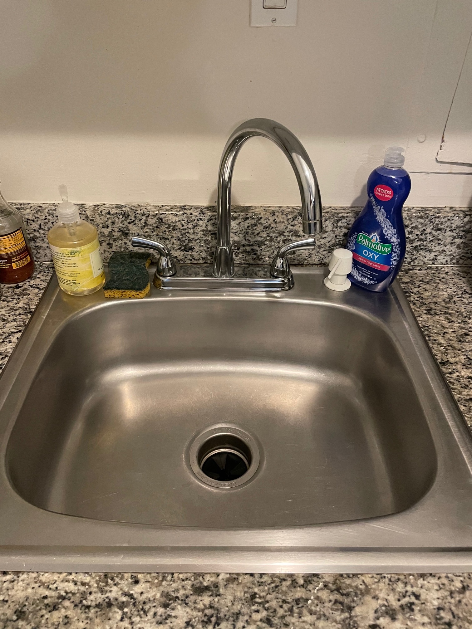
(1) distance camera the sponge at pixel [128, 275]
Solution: 40.9 inches
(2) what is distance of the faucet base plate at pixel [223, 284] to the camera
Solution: 41.6 inches
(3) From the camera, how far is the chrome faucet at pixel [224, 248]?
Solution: 40.4 inches
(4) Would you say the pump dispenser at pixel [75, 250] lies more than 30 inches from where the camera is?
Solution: Yes
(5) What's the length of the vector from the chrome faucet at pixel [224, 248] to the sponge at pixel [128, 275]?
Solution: 7.0 inches
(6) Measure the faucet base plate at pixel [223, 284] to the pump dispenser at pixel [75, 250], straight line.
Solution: 10.4 inches
